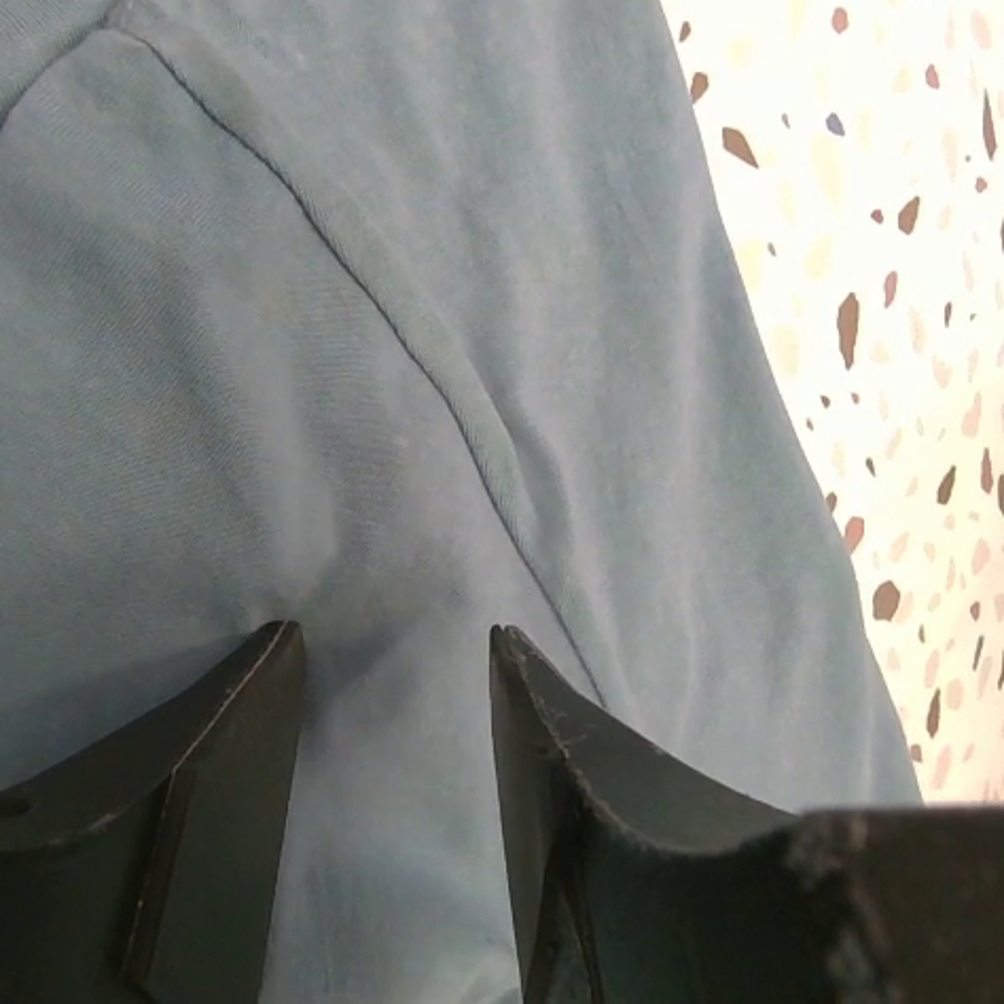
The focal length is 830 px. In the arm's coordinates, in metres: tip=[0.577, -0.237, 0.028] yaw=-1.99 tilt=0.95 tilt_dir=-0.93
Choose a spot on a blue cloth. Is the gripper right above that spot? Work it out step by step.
Blue cloth: at (276, 369)
Spot straight below the gripper: (361, 628)
Offset right in the image ≈ -0.018 m
Offset up in the image ≈ 0.048 m
Image right, in the arm's axes = (cos(yaw), sin(yaw)) = (cos(-1.99), sin(-1.99)) = (-0.407, -0.913)
Image up, in the arm's axes = (-sin(yaw), cos(yaw)) = (0.913, -0.407)
Move = offset right × image right + offset up × image up = -0.018 × (-0.407, -0.913) + 0.048 × (0.913, -0.407) = (0.051, -0.003) m
Target = tip + move = (0.577, -0.237) + (0.051, -0.003) = (0.628, -0.240) m
Distance to move = √(0.051² + (-0.003)²) = 0.051 m
Lined up (within 0.02 m)? 0.051 ≥ 0.02, so no
